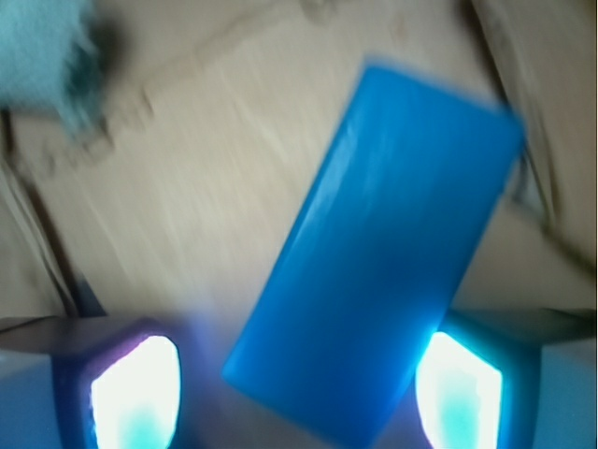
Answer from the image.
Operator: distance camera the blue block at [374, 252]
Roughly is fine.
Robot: 0.05 metres
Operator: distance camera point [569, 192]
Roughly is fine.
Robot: 0.06 metres
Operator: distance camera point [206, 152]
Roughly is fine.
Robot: 0.07 metres
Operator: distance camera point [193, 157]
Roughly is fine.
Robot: 0.07 metres
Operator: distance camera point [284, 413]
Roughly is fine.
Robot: 0.05 metres
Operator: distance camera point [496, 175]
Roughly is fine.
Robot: 0.05 metres
